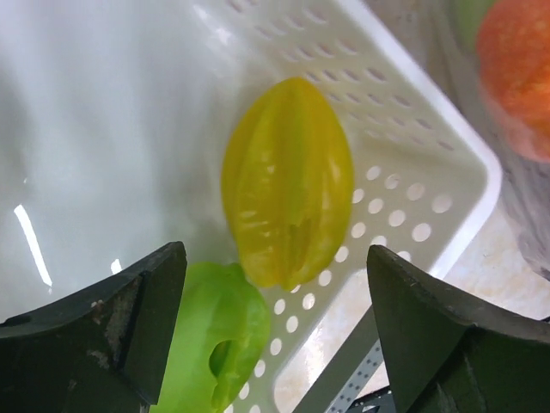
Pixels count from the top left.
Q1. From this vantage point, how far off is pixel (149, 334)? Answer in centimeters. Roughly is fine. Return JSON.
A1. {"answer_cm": 11}

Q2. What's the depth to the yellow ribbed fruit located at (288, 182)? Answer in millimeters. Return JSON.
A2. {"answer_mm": 156}

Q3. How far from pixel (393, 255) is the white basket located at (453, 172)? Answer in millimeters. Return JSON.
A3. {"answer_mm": 53}

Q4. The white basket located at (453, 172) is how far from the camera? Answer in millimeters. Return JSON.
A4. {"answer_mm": 154}

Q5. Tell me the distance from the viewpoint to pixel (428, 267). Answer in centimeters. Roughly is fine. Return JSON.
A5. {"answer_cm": 15}

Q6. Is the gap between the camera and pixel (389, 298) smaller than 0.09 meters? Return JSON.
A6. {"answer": false}

